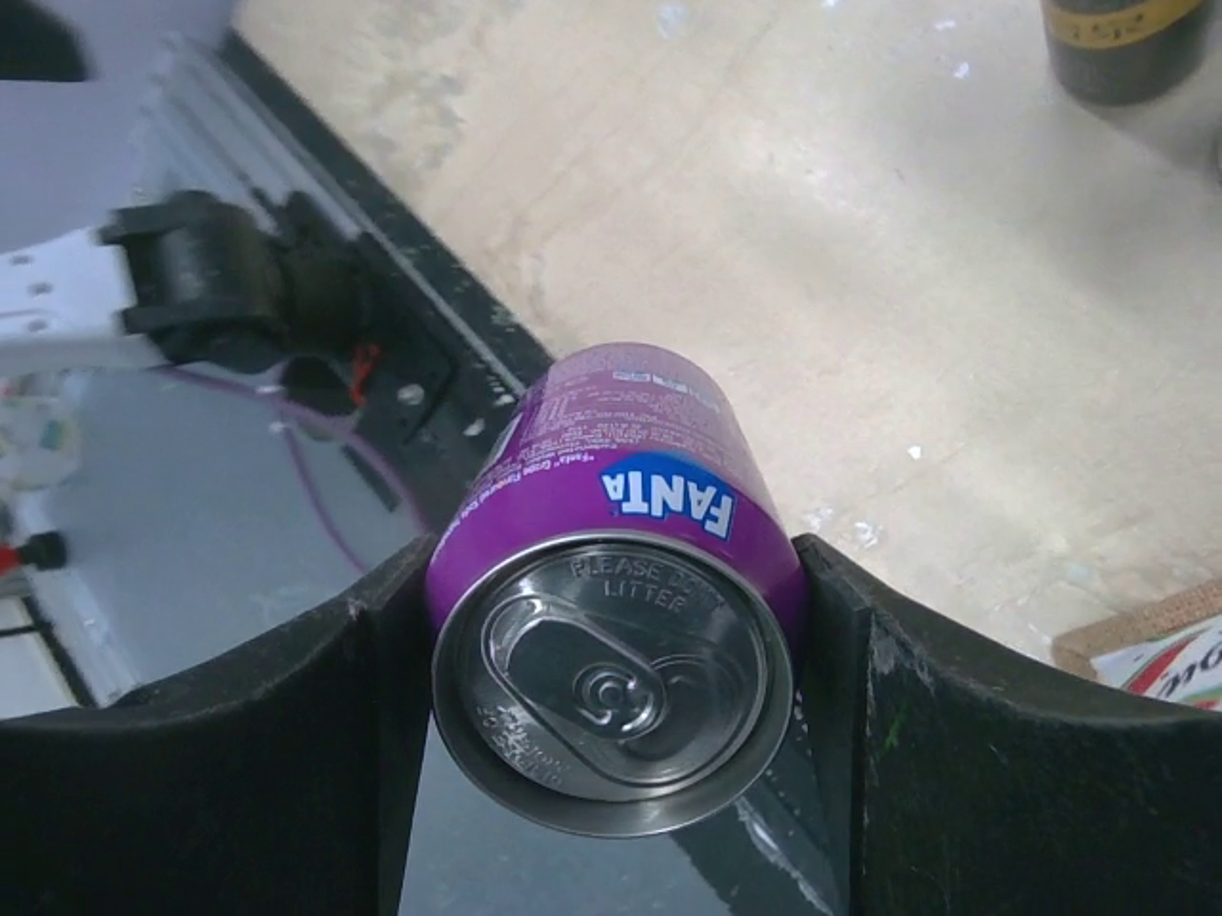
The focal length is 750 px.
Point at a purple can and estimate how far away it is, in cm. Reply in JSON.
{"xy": [617, 582], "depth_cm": 10.6}
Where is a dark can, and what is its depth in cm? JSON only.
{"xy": [1121, 52], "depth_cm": 24.0}
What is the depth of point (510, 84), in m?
0.44
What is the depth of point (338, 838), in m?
0.09
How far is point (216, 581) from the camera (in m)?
0.64
